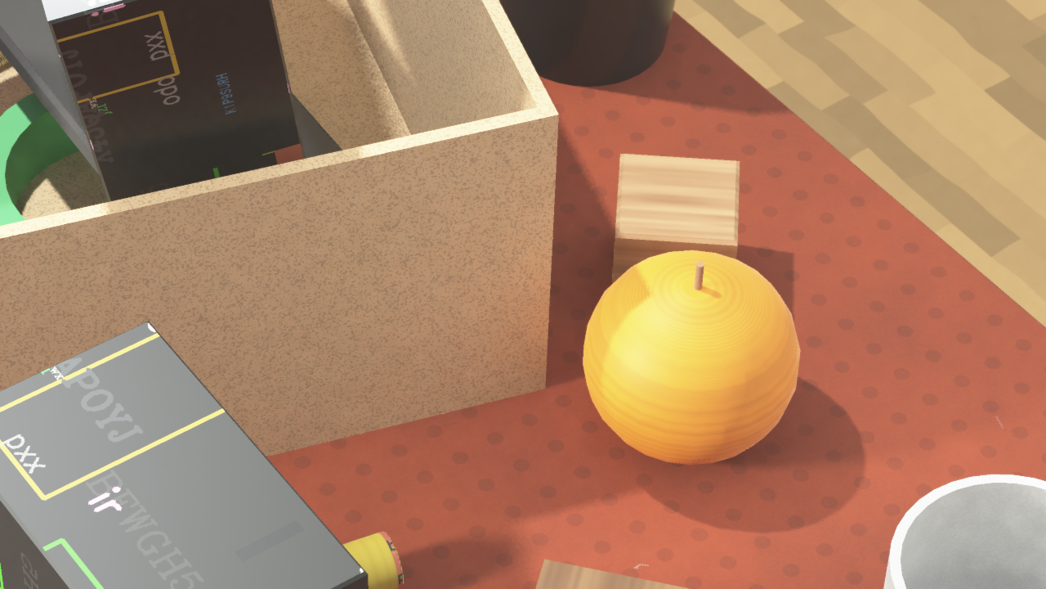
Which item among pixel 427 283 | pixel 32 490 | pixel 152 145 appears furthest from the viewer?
pixel 427 283

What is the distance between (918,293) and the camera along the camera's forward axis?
109.9cm

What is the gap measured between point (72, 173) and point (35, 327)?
0.544ft

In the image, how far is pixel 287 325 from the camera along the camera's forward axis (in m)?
1.00

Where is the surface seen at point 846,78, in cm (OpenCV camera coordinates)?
(22.8, -15.2, 233.0)

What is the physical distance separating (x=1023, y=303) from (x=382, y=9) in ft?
3.65

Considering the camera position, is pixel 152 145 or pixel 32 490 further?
pixel 152 145

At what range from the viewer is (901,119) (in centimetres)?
230.2

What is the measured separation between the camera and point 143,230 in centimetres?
95.3

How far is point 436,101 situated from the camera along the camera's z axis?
1.10 meters

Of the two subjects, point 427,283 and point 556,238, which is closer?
point 427,283

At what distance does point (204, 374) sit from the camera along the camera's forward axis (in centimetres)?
100.5

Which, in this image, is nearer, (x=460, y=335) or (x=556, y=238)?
(x=460, y=335)

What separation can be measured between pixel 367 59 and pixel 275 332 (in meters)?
0.19

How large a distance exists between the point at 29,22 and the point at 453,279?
188mm

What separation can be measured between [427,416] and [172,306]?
11.1 cm

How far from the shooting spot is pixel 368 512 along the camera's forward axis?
40.41 inches

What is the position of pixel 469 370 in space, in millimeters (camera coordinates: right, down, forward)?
(-17, 24, 1045)

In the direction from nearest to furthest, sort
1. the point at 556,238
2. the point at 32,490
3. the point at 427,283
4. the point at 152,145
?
the point at 32,490 < the point at 152,145 < the point at 427,283 < the point at 556,238

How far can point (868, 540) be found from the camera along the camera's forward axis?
3.360 feet

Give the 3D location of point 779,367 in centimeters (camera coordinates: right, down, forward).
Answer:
(7.8, 2.2, 101.2)

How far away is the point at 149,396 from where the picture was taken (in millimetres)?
827

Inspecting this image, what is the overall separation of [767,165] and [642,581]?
0.761 ft
